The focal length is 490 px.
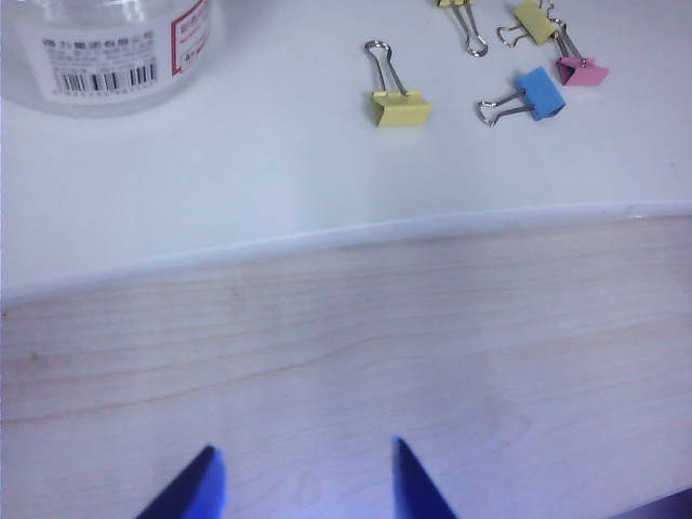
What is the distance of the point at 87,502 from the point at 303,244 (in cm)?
12.9

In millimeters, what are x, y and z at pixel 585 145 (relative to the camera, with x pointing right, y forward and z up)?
(124, 265, 62)

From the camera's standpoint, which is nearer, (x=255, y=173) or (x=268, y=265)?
(x=255, y=173)

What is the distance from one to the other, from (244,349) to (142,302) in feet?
0.165

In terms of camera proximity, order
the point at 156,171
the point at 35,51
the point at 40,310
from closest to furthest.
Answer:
the point at 35,51 → the point at 156,171 → the point at 40,310

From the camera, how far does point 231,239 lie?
0.186m

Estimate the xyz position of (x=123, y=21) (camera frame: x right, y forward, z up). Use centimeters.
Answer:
(-7.2, 15.3, 7.4)

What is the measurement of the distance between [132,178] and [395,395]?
153mm

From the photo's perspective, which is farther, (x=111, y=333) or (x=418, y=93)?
(x=418, y=93)

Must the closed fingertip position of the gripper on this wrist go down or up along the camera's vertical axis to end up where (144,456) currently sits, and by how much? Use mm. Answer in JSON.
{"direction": "down", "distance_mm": 42}

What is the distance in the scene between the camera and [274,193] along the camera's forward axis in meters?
0.199

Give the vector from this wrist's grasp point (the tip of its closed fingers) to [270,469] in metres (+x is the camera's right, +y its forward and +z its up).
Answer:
(-0.027, 0.118, -0.053)

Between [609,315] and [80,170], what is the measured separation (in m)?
0.291

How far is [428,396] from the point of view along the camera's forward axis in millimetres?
249

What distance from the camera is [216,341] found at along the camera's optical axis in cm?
22.5

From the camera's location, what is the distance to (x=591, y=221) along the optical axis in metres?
0.276

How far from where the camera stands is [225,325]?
0.229 meters

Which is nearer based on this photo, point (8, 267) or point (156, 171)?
point (8, 267)

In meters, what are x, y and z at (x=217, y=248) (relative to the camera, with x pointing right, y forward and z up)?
(-0.052, 0.184, 0.005)

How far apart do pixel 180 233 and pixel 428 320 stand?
0.457 feet

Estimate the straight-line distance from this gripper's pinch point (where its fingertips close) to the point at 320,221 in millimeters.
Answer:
119

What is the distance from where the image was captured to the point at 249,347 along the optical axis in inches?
9.02

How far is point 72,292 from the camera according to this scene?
172 millimetres

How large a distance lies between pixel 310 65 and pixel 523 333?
0.600ft

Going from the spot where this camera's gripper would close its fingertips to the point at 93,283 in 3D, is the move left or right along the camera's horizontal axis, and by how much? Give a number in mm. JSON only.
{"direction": "left", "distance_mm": 82}

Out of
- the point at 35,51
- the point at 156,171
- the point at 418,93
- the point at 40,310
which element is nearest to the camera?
the point at 35,51

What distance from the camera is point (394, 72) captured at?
0.240 m
